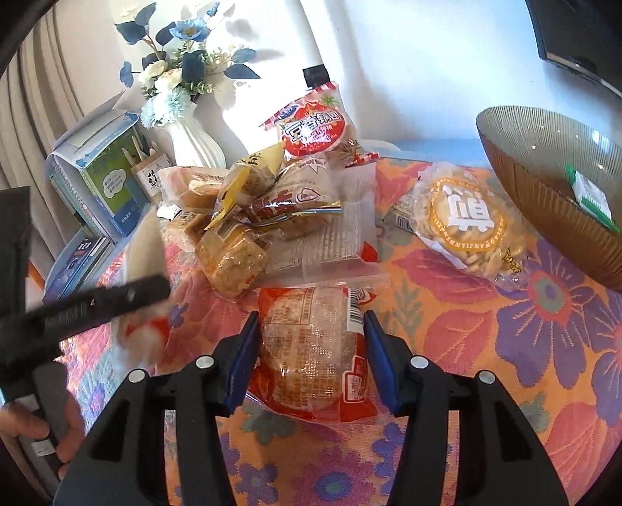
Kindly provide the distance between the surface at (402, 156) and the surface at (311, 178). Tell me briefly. Roughly 14.7 cm in a straight line.
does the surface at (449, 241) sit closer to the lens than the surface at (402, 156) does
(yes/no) Yes.
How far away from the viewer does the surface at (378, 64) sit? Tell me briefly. I'd estimate 26.1 cm.
